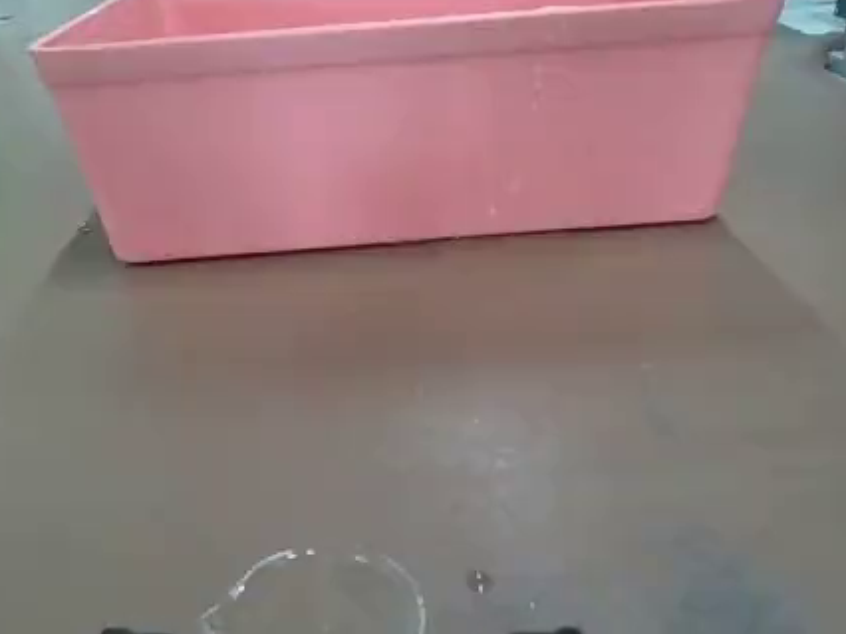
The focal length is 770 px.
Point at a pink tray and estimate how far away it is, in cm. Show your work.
Location: (408, 140)
Edges: (64, 125), (757, 72)
Span in the image = √((757 − 64)² + (125 − 72)²) = 695 px
Actual span ≈ 30.2 cm
Distance from the camera = focal length × actual span ÷ span in the image = 770 × 30.2 ÷ 695 = 33.5 cm
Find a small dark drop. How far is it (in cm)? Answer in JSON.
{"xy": [477, 581], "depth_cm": 20.5}
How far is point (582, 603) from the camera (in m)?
0.196
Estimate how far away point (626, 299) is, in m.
0.324
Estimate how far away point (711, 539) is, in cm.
21.1
